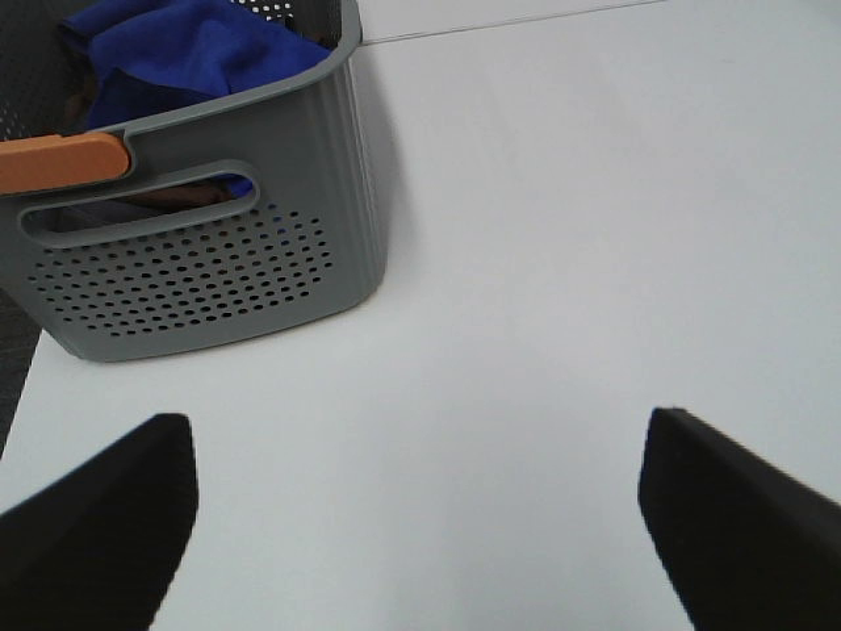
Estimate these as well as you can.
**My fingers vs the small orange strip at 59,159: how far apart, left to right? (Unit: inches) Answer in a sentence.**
Lining my fingers up with the small orange strip at 59,159 takes a sideways move of 6.3 in to the left.

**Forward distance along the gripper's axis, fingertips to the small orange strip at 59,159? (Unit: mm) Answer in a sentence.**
In the pointing direction, the distance still to close between the jaws and the small orange strip at 59,159 is 202 mm.

